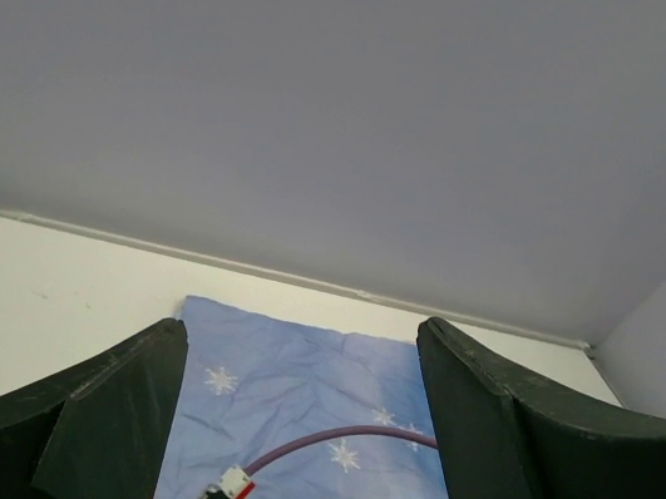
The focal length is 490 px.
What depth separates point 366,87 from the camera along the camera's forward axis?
2.138 feet

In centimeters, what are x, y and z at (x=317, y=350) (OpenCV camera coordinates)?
(-2.1, 14.0, 67.5)

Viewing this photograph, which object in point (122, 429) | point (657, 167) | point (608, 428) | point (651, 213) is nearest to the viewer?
point (608, 428)

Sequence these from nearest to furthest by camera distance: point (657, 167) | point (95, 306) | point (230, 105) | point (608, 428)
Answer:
point (608, 428) → point (95, 306) → point (230, 105) → point (657, 167)

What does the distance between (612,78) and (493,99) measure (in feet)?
0.549

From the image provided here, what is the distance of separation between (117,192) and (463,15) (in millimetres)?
516

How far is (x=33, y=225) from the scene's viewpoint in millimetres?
675

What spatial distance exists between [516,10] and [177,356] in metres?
0.638

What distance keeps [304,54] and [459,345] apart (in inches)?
22.45

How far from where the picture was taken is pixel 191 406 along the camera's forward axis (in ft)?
1.732

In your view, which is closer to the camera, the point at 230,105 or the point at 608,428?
the point at 608,428

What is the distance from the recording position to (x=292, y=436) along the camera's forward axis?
54.6 centimetres

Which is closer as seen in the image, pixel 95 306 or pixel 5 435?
pixel 5 435

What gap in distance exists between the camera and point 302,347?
0.667m

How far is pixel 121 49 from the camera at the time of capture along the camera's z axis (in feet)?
1.919

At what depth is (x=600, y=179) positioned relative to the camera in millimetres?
787

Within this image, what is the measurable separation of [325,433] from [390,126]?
41.5 cm

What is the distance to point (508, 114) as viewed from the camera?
2.297 feet

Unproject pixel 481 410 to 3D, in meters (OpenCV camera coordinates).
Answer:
(0.028, 0.031, 0.093)

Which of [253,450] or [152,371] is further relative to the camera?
[253,450]

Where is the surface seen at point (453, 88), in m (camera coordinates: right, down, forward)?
(0.160, -0.215, 0.667)

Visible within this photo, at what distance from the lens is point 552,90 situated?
27.08 inches

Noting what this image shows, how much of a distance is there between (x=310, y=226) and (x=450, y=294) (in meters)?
0.303
